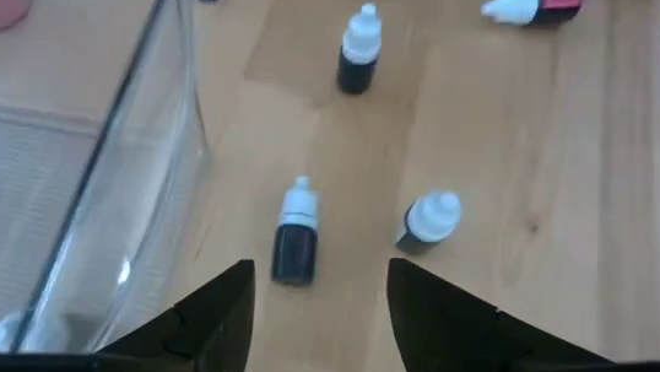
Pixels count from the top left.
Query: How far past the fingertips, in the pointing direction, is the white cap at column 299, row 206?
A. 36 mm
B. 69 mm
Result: B
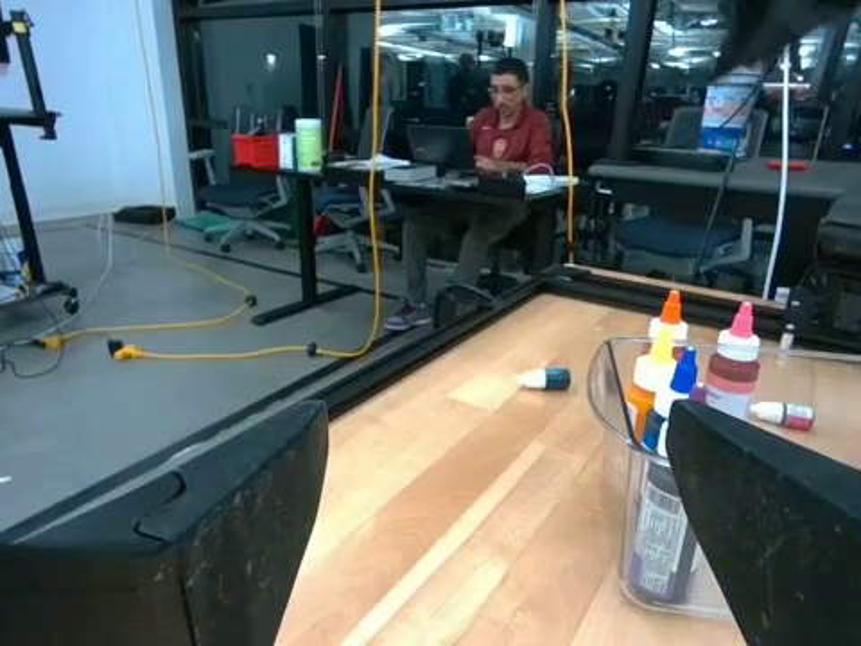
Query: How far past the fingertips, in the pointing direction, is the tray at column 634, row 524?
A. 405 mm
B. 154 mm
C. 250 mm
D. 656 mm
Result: B
